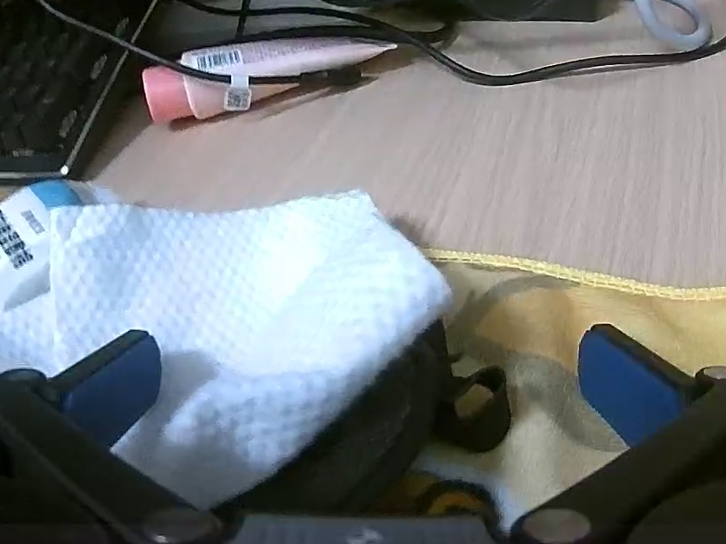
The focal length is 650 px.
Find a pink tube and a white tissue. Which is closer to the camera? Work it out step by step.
Pink tube: pixel (174, 96), depth: about 29.2 cm
White tissue: pixel (256, 386), depth: about 11.8 cm
Comparison: 11.8 < 29.2
Closer to the camera: white tissue
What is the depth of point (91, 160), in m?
0.298
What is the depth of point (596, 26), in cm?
30.7
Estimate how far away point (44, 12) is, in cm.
34.4
